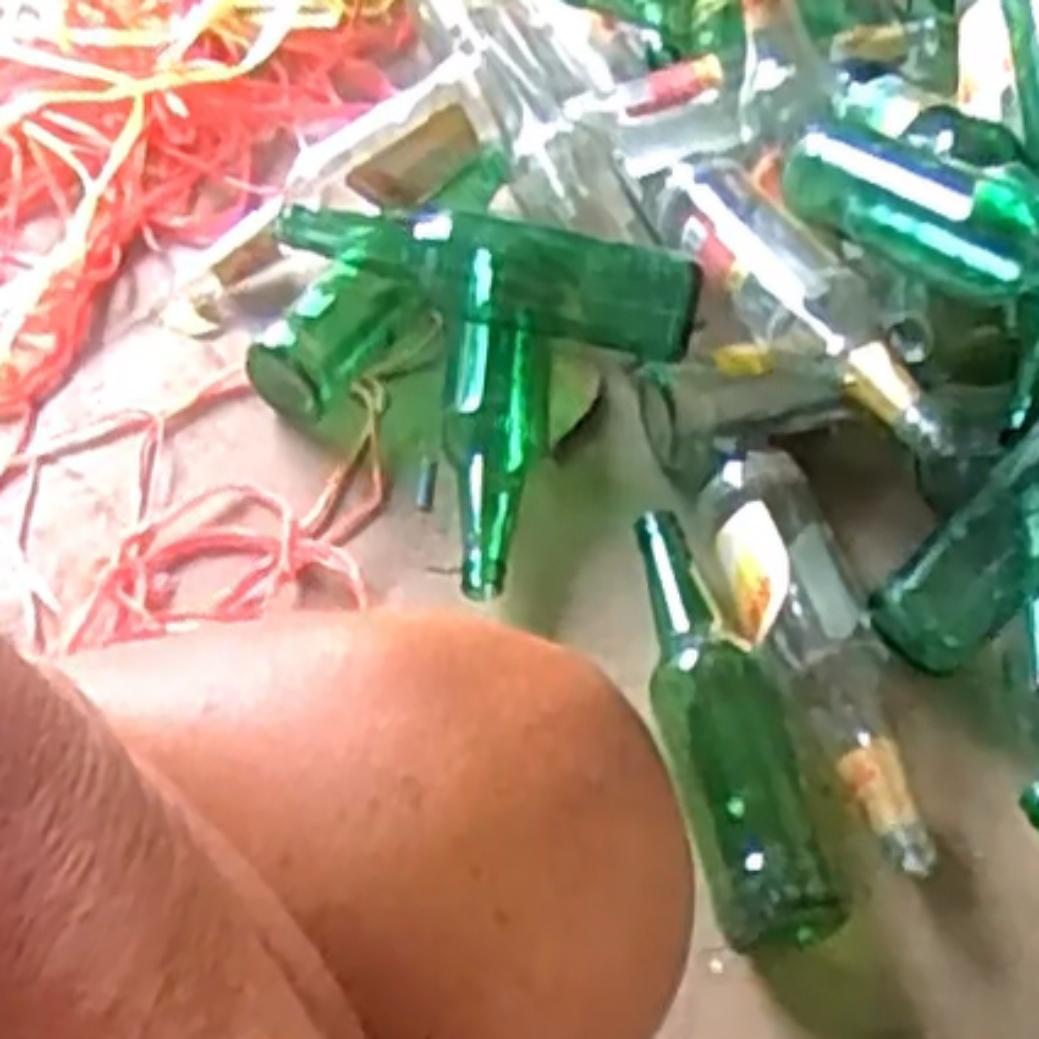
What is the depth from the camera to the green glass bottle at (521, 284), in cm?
96.9
